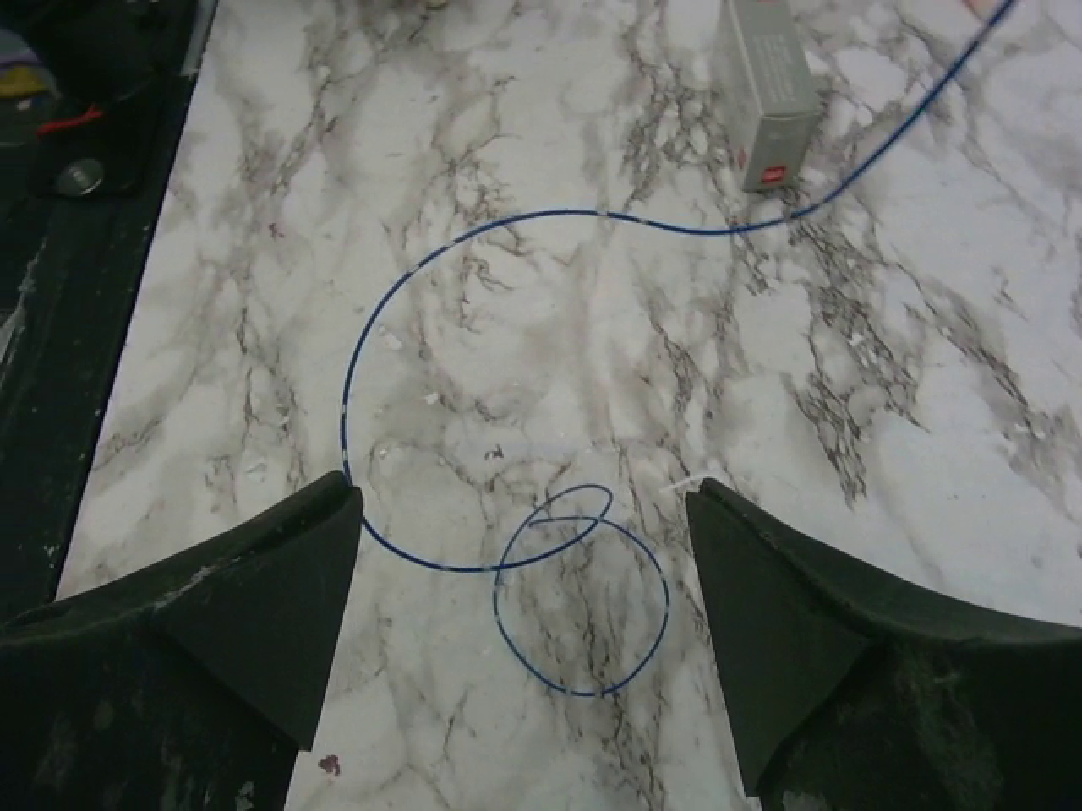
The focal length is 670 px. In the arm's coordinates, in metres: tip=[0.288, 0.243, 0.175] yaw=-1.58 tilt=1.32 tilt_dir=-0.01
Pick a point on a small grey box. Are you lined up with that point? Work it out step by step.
Small grey box: at (765, 76)
Going straight down, the gripper lands at: (543, 614)
Gap right in the picture ≈ 0.123 m
Gap up in the picture ≈ 0.265 m
Picture right, in the arm's axes = (cos(yaw), sin(yaw)) = (cos(-1.58), sin(-1.58)) = (-0.009, -1.000)
Picture up, in the arm's axes = (-sin(yaw), cos(yaw)) = (1.000, -0.009)
Move = gap right × picture right + gap up × picture up = 0.123 × (-0.009, -1.000) + 0.265 × (1.000, -0.009) = (0.264, -0.125) m
Target = tip + move = (0.288, 0.243) + (0.264, -0.125) = (0.552, 0.118) m
Distance to move = √(0.264² + (-0.125)²) = 0.292 m
Lined up (within 0.02 m)? 0.292 ≥ 0.02, so no
